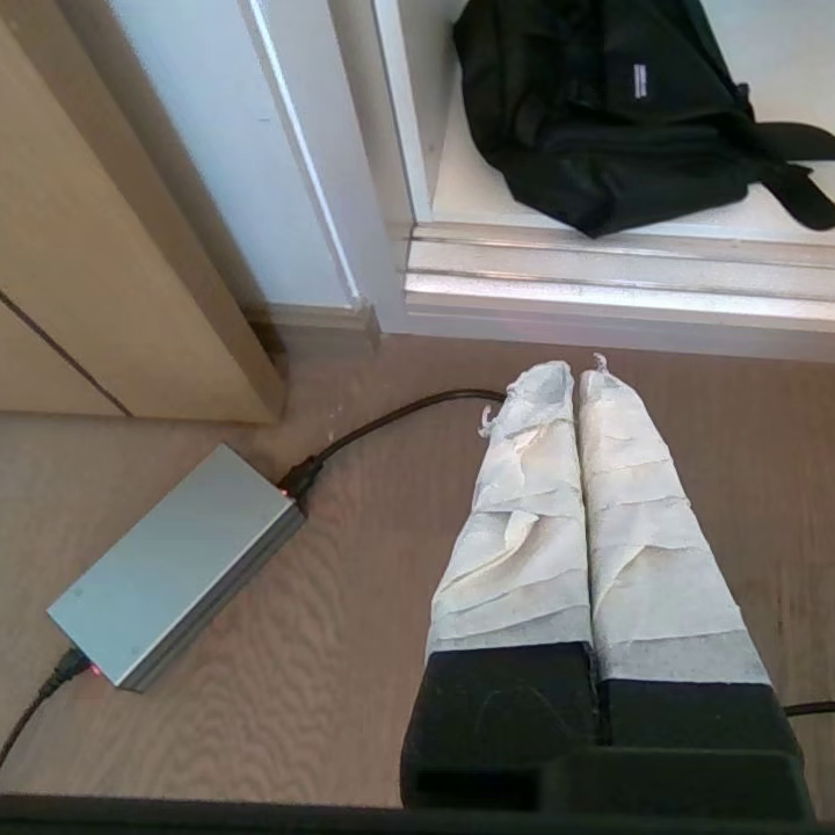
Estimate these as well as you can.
length estimate for the grey power brick at 173,568 (centimeters): 21.7
the grey power brick at 173,568 breadth (centimeters): 11.3
